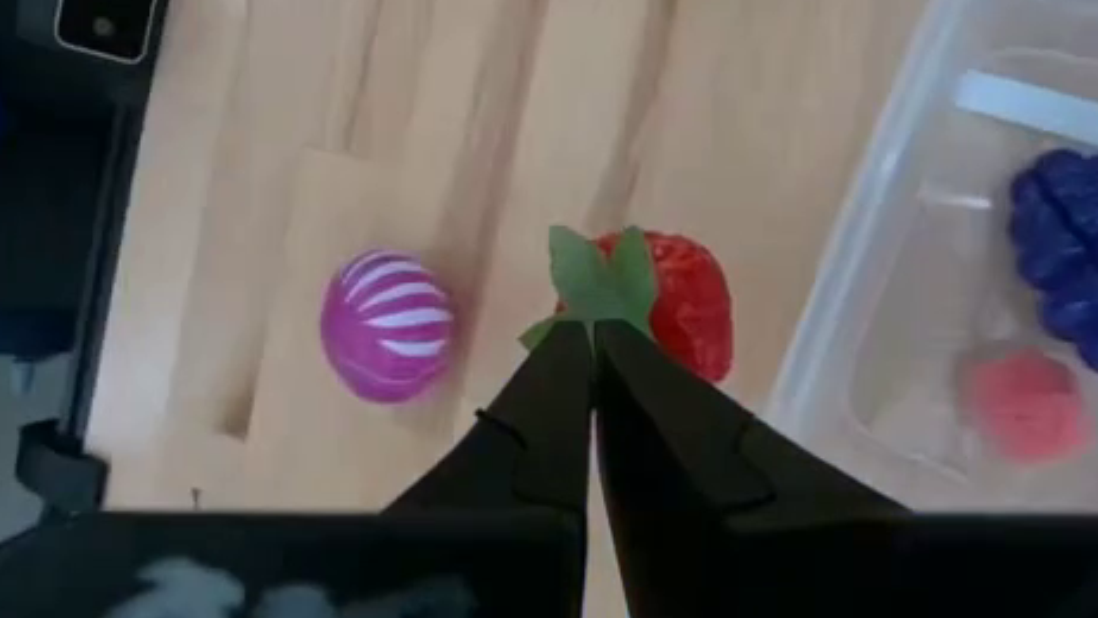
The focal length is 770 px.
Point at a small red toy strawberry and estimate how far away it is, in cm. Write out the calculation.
Location: (640, 276)
Endpoints: (555, 283), (728, 314)
Span in the image = √((728 − 555)² + (314 − 283)²) = 176 px
Actual span ≈ 3.0 cm
Depth = focal length × actual span ÷ span in the image = 770 × 3.0 ÷ 176 = 13.1 cm
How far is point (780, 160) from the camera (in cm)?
25.7
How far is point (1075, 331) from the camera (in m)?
0.197
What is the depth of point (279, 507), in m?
0.327
